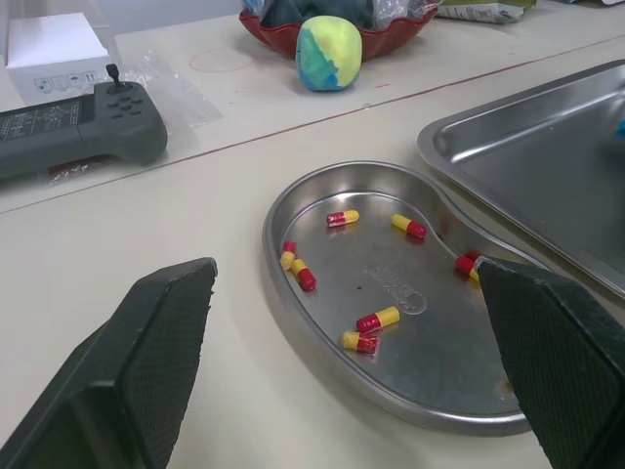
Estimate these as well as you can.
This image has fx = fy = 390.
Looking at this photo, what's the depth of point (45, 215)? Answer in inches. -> The scene depth at point (45, 215) is 10.2 in.
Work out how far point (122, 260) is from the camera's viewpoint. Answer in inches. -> Point (122, 260) is at a depth of 8.7 in.
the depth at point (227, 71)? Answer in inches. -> Seen from the camera, point (227, 71) lies at a depth of 17.3 in.
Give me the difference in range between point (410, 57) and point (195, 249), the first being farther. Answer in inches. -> The camera's distance to point (410, 57) is greater than its distance to point (195, 249) by 9.0 in.
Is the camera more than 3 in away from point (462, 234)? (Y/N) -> Y
